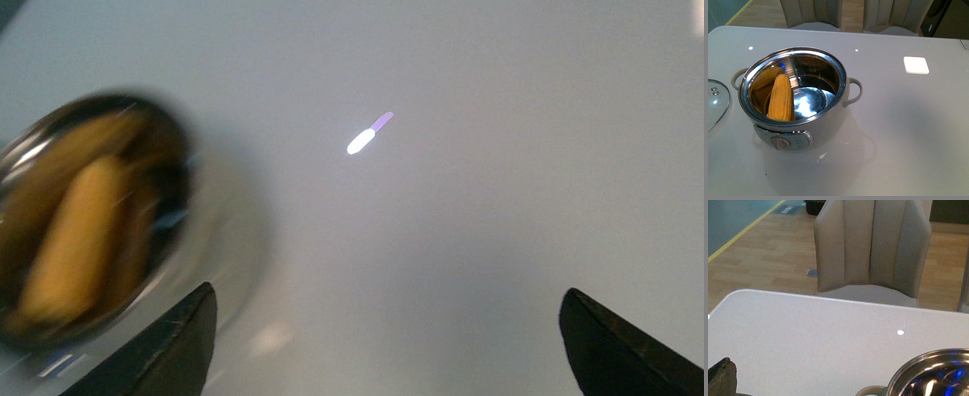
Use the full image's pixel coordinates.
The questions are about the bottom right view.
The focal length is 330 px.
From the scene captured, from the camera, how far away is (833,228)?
55.22 inches

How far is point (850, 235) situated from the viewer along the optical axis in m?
1.45

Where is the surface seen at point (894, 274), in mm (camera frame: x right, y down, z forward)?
(253, -104, 1498)

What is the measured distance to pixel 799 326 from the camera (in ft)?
2.46

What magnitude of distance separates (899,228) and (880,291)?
0.958 ft

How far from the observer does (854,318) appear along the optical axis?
2.561 feet

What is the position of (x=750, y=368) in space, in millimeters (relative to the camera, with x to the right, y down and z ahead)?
(-167, 135, 625)

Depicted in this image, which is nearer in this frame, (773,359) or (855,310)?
(773,359)

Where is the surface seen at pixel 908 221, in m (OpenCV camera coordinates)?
(0.288, -0.310, 1.348)

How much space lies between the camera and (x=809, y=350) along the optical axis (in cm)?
67.9

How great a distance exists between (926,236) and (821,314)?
0.70 m

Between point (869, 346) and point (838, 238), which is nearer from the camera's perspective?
point (869, 346)

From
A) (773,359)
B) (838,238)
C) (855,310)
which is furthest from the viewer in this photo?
(838,238)

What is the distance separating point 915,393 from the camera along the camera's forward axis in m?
0.42

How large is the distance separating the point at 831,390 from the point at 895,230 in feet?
3.19

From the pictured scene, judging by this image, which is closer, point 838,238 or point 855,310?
point 855,310

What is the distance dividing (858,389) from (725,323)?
0.35 metres

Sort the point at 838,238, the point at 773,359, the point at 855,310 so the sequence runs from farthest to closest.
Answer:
the point at 838,238 → the point at 855,310 → the point at 773,359

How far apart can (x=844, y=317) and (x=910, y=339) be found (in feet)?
0.54

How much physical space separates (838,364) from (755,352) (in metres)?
0.17

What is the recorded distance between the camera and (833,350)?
2.240 feet

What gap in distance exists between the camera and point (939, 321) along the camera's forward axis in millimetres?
779

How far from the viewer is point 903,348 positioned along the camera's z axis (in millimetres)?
689
